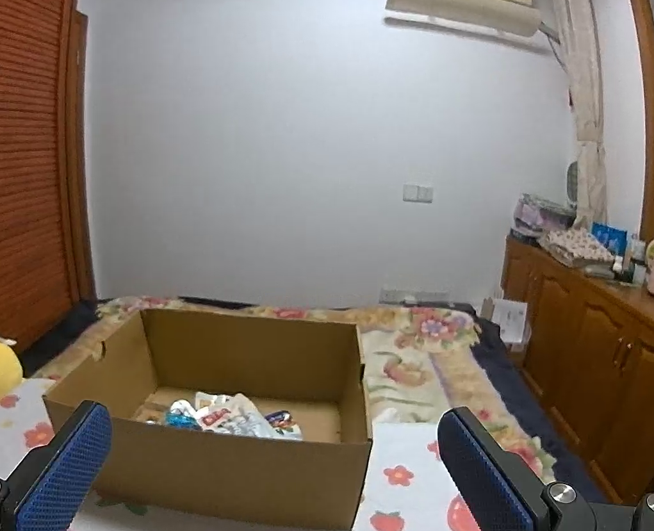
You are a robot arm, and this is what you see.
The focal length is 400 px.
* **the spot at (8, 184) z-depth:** 0.82 m
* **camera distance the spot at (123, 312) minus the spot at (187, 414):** 0.85 m
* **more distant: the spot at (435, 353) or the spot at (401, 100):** the spot at (401, 100)
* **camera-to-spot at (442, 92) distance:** 1.96 m
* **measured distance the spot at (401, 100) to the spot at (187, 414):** 1.96 m
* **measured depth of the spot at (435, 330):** 1.37 m
